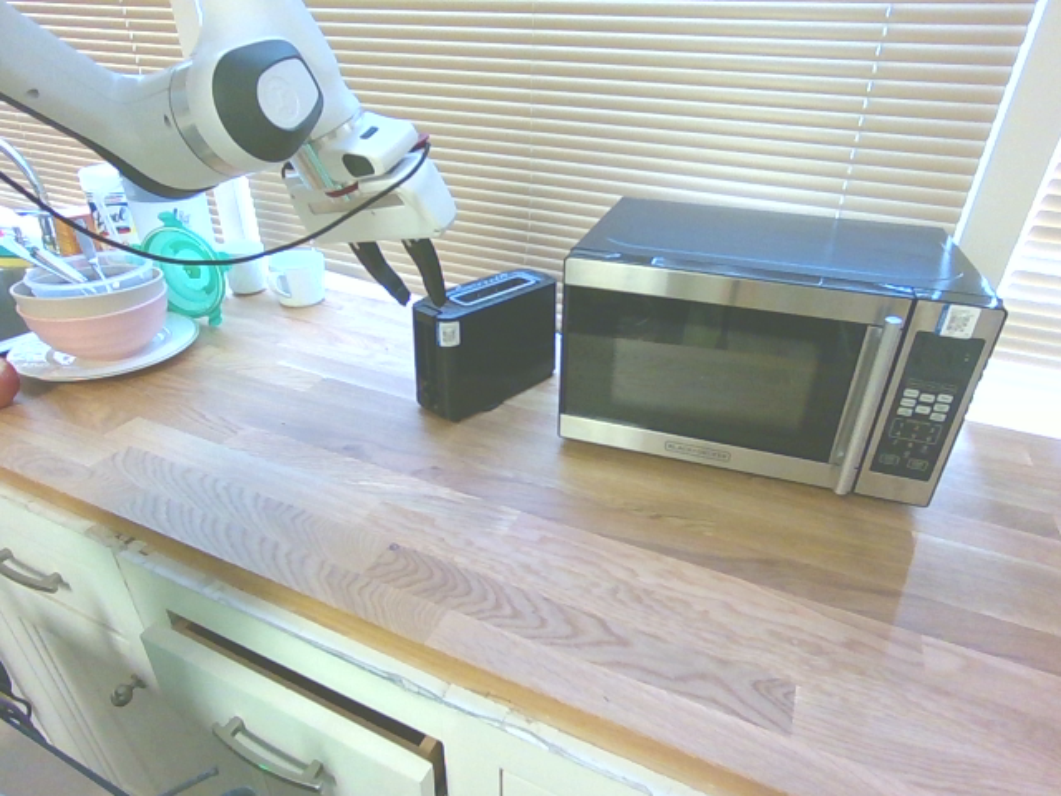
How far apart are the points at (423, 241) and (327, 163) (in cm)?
12.0
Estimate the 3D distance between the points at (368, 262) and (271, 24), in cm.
26.5
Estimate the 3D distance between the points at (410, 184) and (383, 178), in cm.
2.6
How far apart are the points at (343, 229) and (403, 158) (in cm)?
13.9
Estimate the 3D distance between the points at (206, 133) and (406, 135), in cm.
17.4
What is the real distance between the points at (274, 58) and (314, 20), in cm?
9.2
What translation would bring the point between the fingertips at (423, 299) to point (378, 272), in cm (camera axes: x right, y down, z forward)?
-4.9, -2.8, -1.7
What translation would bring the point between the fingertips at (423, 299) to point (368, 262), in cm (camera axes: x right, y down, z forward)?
-5.9, -3.8, -2.2
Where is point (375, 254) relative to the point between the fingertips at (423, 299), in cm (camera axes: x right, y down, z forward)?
-5.0, -4.7, -2.7
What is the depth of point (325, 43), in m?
0.58
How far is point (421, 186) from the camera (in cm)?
61.5
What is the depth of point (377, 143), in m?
0.59
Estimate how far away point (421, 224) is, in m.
0.65
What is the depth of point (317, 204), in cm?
70.3
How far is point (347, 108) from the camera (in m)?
0.60
